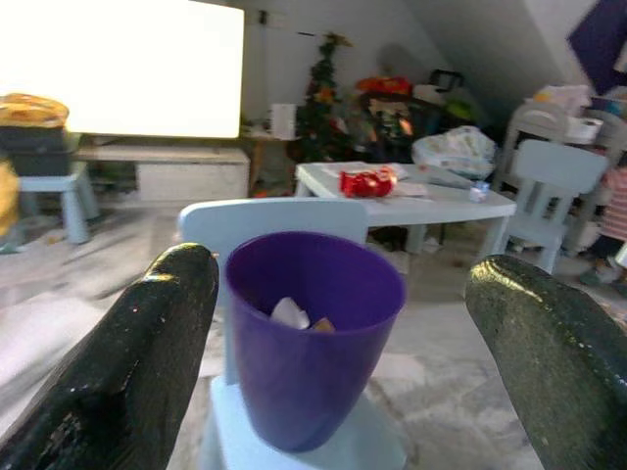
<question>Distance of point (522, 331) from the lens? Answer in a sentence.</question>
<answer>The depth is 7.7 centimeters.</answer>
<question>How far back from the lens is point (581, 446)? Tell me briefly.</question>
<answer>Looks like 6.2 centimeters.</answer>
<question>From the camera, how far is point (502, 298)? Answer in a sentence.</question>
<answer>That's 8.6 centimeters.</answer>
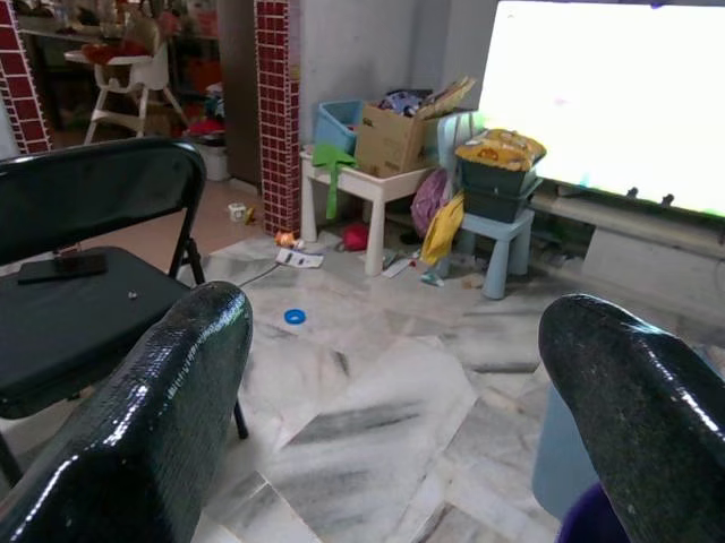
<question>Distance of point (651, 393) from the lens? Answer in a sentence.</question>
<answer>The depth is 6.7 centimeters.</answer>
<question>How far back from the lens is point (70, 265)? Tell me briefly.</question>
<answer>Looks like 100.3 centimeters.</answer>
<question>From the camera, how far is point (659, 358)? Answer in a sentence.</question>
<answer>That's 7.0 centimeters.</answer>
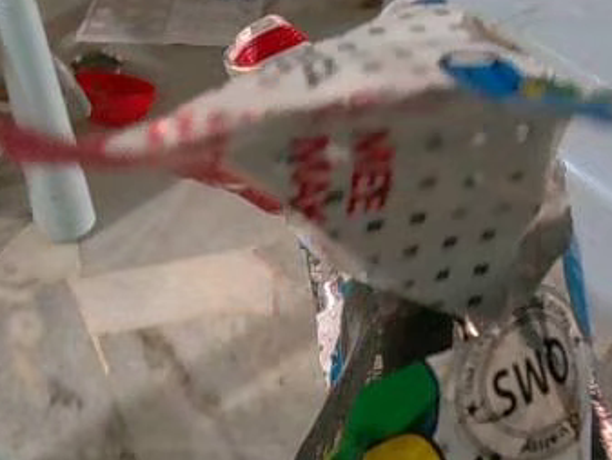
<question>Distance of point (9, 275) from the lens? Answer in a sentence.</question>
<answer>The depth is 114.5 centimeters.</answer>
<question>How far back from the lens is point (178, 291)? Tell me briefly.</question>
<answer>Looks like 112.9 centimeters.</answer>
<question>From the camera, how far is point (80, 359)? Answer in a sentence.</question>
<answer>That's 104.8 centimeters.</answer>
